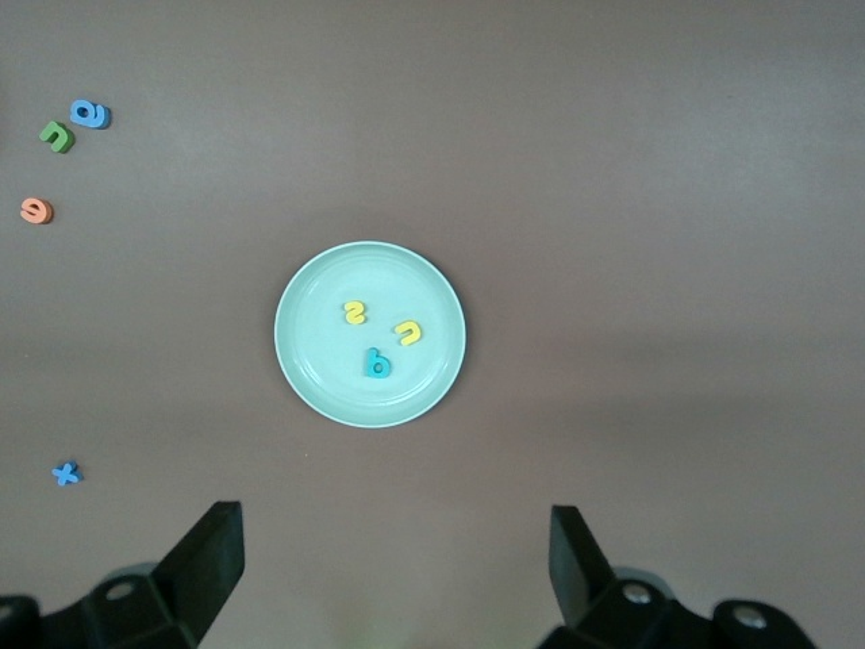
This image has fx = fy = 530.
<question>Need the left-right offset of the blue plate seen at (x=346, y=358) wrt the fingertips.</question>
<answer>The side-to-side move that centers the gripper on the blue plate is 8.2 cm left.</answer>
<question>I need the approach-axis distance from the fingertips to the blue plate.</question>
<answer>The along-axis distance from the fingertips to the blue plate works out to 40.3 cm.</answer>
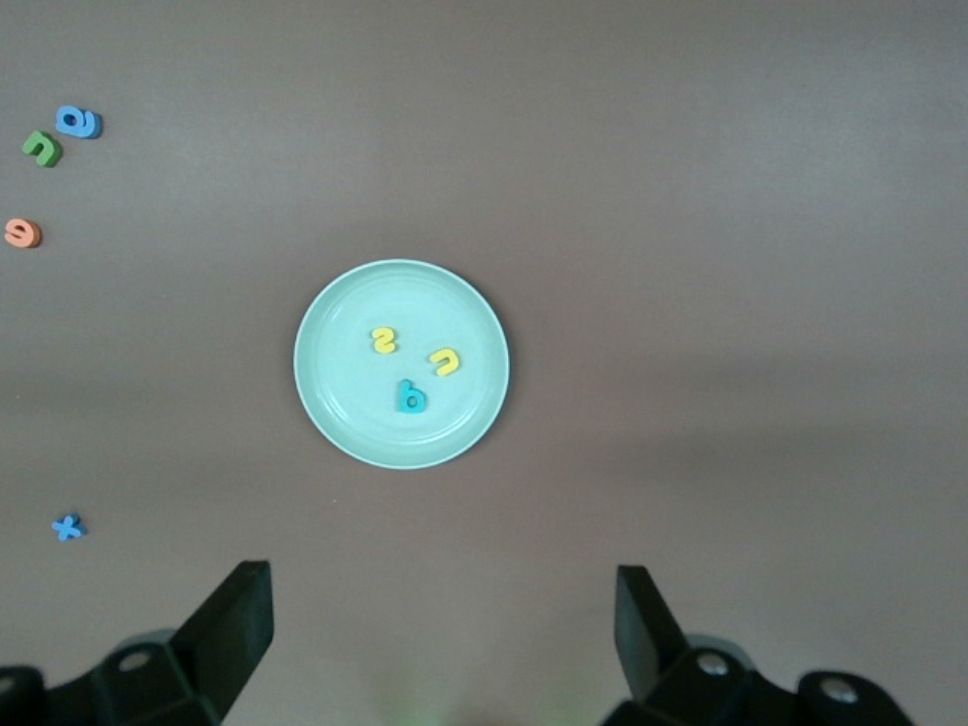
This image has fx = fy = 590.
<question>Need the left-right offset of the blue plate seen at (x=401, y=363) wrt the fingertips.</question>
<answer>The side-to-side move that centers the gripper on the blue plate is 6.7 cm left.</answer>
<question>I need the approach-axis distance from the fingertips to the blue plate.</question>
<answer>The along-axis distance from the fingertips to the blue plate works out to 39.9 cm.</answer>
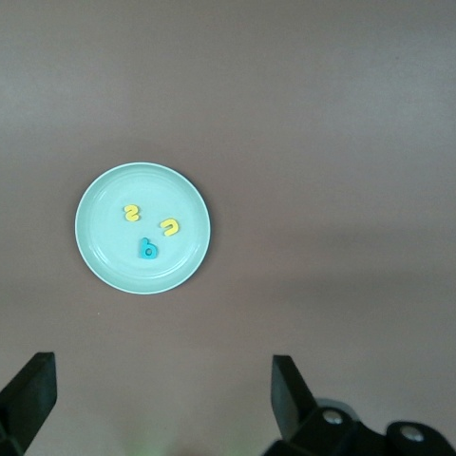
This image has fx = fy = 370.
<question>Need the left-right offset of the blue plate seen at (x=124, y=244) wrt the fingertips.</question>
<answer>The side-to-side move that centers the gripper on the blue plate is 8.7 cm left.</answer>
<question>I need the approach-axis distance from the fingertips to the blue plate.</question>
<answer>The along-axis distance from the fingertips to the blue plate works out to 40.1 cm.</answer>
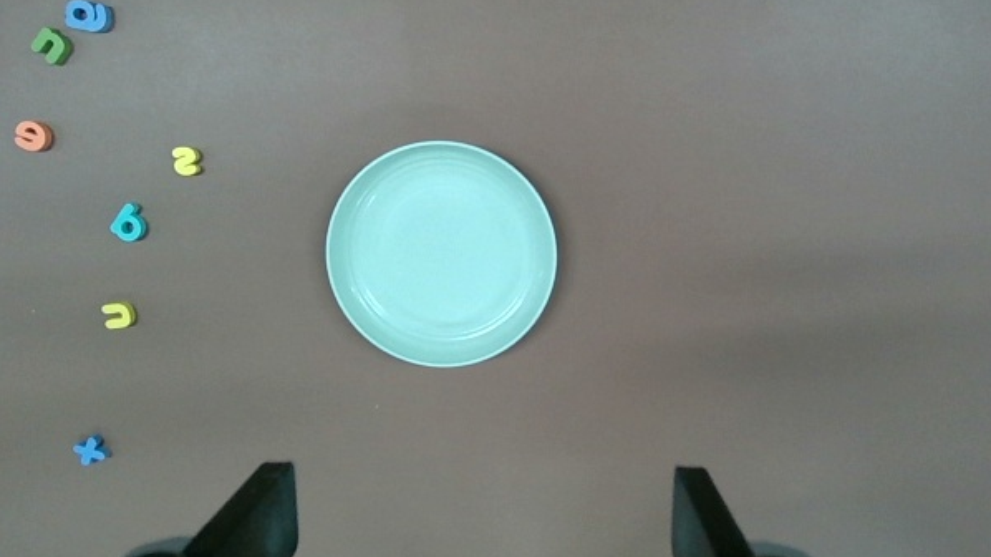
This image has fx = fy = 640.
<question>Need the left-right offset of the blue plate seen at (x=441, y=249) wrt the fingertips.</question>
<answer>The side-to-side move that centers the gripper on the blue plate is 6.6 cm left.</answer>
<question>I need the approach-axis distance from the fingertips to the blue plate.</question>
<answer>The along-axis distance from the fingertips to the blue plate works out to 40.9 cm.</answer>
